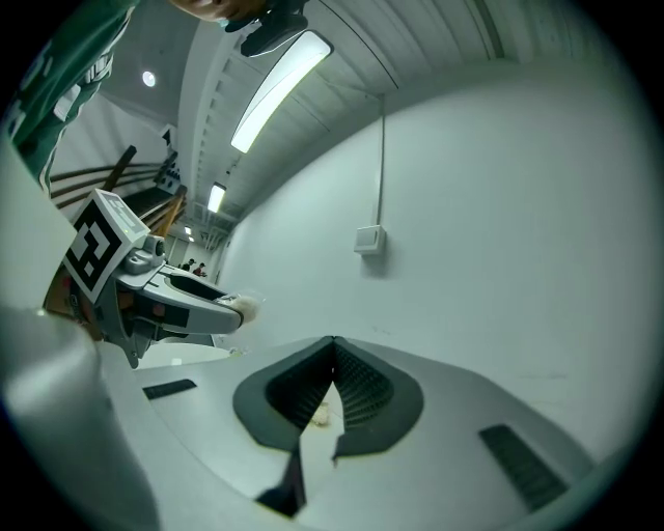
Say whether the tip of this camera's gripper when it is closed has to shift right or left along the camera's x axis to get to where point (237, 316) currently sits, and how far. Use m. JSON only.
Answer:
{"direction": "left", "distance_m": 0.092}

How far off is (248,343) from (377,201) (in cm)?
116.7

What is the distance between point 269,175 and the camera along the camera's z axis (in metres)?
1.90

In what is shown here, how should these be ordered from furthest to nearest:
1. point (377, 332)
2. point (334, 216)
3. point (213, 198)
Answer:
point (213, 198) > point (334, 216) > point (377, 332)

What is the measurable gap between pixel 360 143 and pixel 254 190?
216.1 cm

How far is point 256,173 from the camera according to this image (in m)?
1.88

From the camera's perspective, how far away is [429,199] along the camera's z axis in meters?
0.41

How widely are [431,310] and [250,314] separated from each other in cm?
36.6

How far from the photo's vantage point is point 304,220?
87.9 centimetres

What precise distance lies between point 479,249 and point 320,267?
54.2 centimetres

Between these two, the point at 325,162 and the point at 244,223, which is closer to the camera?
the point at 325,162

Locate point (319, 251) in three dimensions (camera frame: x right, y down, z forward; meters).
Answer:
(-0.068, -0.049, 0.690)

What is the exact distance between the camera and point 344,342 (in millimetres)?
98

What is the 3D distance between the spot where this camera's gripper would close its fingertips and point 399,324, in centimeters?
32.9

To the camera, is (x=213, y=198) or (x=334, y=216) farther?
(x=213, y=198)

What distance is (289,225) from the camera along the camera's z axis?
39.35 inches

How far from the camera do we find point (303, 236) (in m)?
0.83

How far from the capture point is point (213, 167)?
1.75 m

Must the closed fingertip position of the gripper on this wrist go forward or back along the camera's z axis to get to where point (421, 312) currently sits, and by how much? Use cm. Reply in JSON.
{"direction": "forward", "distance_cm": 23.3}

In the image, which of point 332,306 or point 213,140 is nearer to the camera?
point 332,306

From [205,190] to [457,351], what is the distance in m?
3.72

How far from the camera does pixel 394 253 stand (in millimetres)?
437

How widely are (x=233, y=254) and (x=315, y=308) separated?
2205 mm

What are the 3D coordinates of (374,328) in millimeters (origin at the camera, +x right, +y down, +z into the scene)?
(111, 184, 410)

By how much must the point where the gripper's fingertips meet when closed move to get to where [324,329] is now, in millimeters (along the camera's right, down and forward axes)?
(-29, 185, 424)

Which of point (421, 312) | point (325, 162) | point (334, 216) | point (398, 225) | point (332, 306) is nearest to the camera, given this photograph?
point (421, 312)

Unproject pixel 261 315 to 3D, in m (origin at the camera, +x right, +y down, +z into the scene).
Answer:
(-0.455, 0.336, 0.904)
